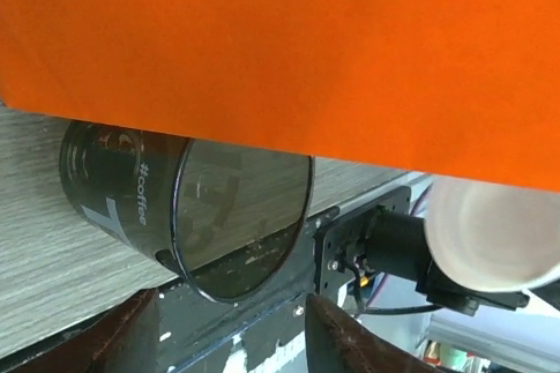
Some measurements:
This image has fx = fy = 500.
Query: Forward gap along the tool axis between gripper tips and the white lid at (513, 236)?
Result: 4.3 cm.
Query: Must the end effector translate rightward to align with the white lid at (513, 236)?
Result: Yes.
